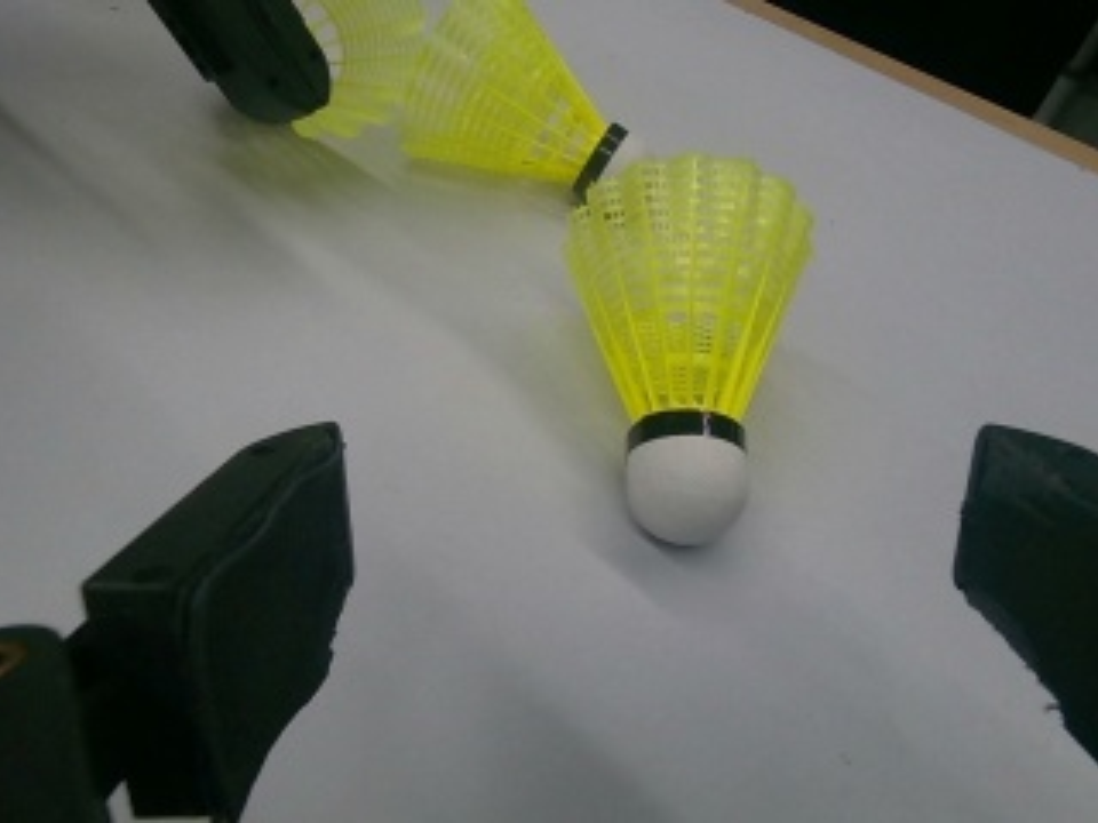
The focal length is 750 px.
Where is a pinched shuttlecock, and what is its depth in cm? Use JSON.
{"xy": [687, 248], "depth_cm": 16.5}
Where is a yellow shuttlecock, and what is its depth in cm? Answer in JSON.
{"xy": [368, 42], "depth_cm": 22.9}
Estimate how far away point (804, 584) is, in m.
0.17
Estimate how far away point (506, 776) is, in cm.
12.7
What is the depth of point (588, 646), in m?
0.14
